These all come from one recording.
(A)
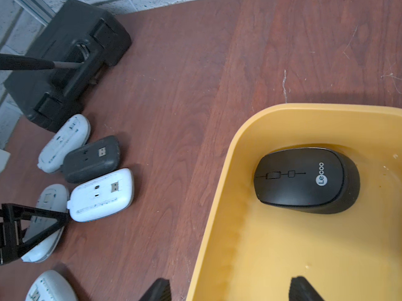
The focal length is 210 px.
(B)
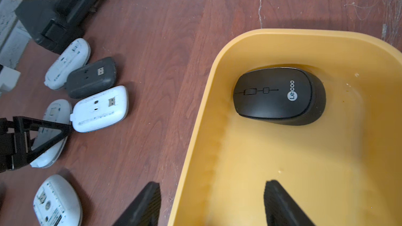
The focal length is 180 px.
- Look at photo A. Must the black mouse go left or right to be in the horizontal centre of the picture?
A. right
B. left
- B
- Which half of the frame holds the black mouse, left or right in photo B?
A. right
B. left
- A
